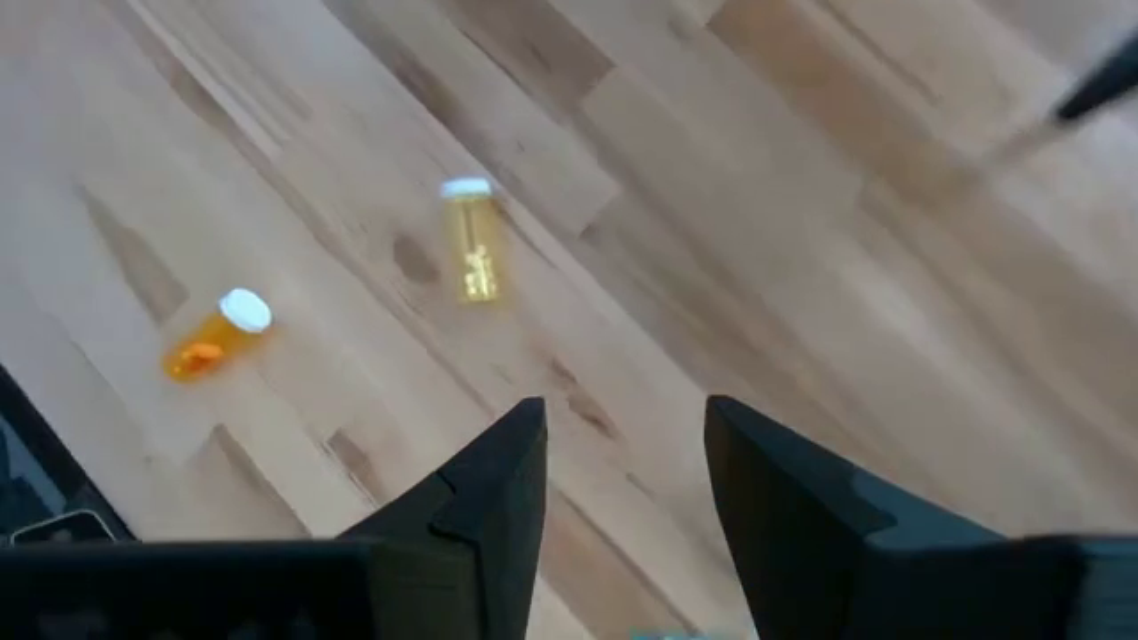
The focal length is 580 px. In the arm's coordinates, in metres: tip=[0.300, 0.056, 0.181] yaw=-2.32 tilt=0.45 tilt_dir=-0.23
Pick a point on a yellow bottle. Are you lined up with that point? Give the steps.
Yellow bottle: pixel (239, 320)
Spot straight below the gripper: (689, 367)
Offset right in the image: about -0.243 m
Offset up in the image: about 0.024 m
Image right, in the arm's axes = (cos(yaw), sin(yaw)) = (cos(-2.32), sin(-2.32)) = (-0.681, -0.732)
Image up, in the arm's axes = (-sin(yaw), cos(yaw)) = (0.732, -0.681)
Move = offset right * image right + offset up * image up = -0.243 * (-0.681, -0.732) + 0.024 * (0.732, -0.681) = (0.183, 0.162) m
Goal = tip + move = (0.300, 0.056) + (0.183, 0.162) = (0.483, 0.218) m
Length of the move = sqrt(0.183^2 + 0.162^2) = 0.244 m
Lined up (within 0.02 m)? 0.244 >= 0.02, so no
